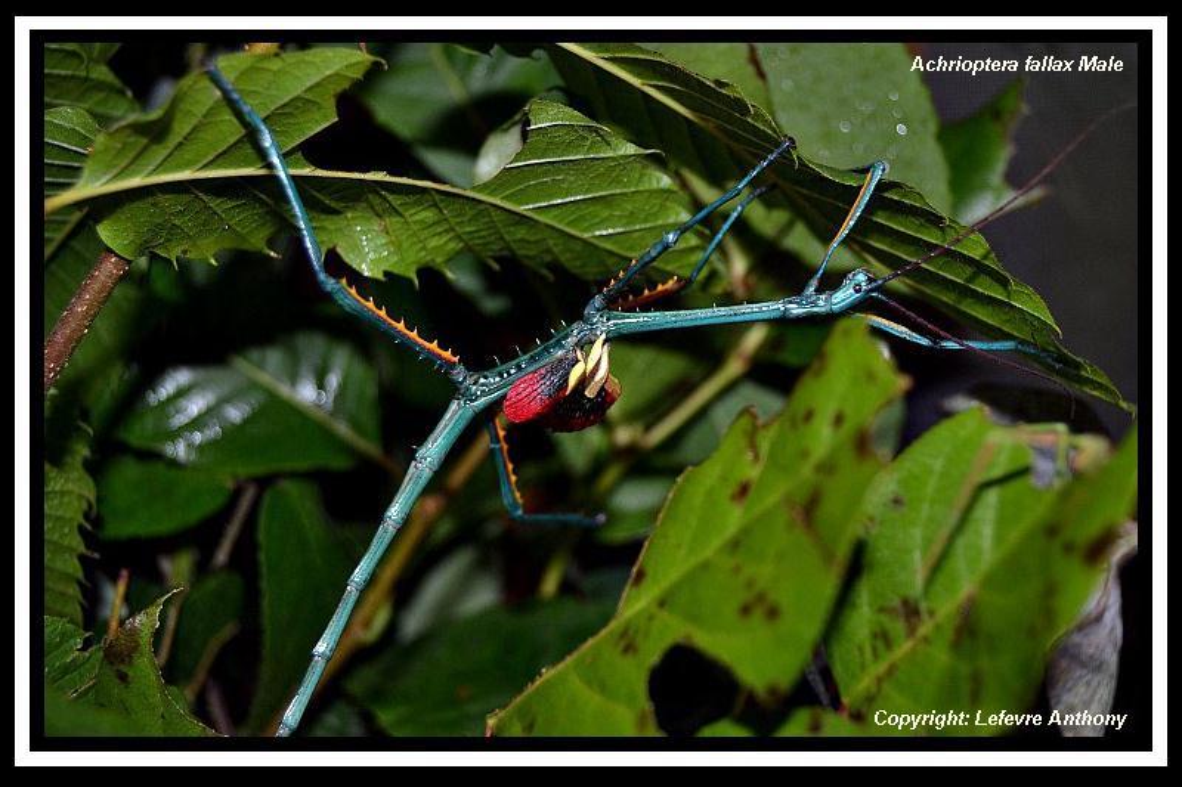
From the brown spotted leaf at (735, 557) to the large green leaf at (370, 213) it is 7.2 cm.
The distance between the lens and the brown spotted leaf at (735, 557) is 18.8 cm.
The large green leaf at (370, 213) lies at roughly 20.5 cm from the camera.
